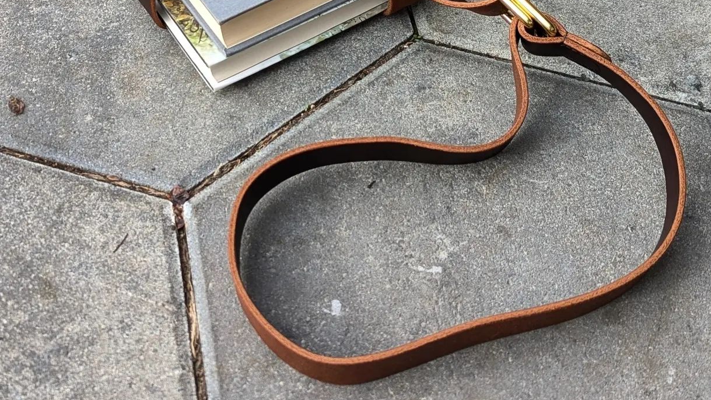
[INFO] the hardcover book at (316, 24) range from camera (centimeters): 69.6
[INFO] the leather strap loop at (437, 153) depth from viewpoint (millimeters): 650
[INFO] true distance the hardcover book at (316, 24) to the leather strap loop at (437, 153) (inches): 3.9
